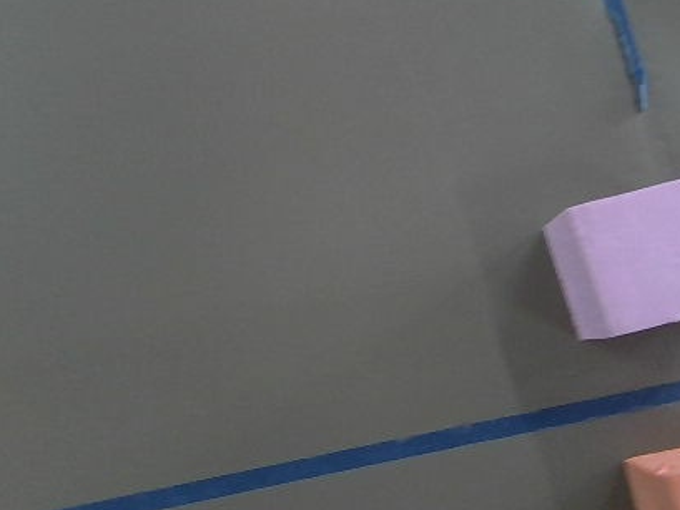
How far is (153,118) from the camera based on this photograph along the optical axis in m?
0.42

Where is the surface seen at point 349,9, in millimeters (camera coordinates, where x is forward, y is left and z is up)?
(421, -5, 136)

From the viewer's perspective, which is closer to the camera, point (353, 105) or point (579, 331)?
point (579, 331)

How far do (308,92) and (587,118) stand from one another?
15.0cm

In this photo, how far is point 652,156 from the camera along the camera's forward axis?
40.0cm

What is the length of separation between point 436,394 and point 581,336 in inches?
3.06

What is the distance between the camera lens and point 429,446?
38.7 cm

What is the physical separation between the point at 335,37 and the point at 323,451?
0.22 m

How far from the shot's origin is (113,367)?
0.40 m

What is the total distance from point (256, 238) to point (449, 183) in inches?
4.15

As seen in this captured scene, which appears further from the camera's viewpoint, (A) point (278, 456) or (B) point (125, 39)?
(B) point (125, 39)

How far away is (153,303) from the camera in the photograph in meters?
0.41

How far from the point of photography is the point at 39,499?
395 mm

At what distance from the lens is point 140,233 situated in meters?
0.41

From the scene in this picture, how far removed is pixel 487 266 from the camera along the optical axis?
0.40 meters

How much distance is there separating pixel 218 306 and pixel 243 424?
61mm

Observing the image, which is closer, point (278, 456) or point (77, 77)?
point (278, 456)

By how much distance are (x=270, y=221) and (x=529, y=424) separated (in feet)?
0.55

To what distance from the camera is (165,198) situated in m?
0.41

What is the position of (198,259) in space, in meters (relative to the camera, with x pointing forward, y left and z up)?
(0.406, 0.074, -0.002)

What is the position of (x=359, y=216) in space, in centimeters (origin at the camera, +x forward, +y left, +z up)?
(40.5, -1.1, 2.0)
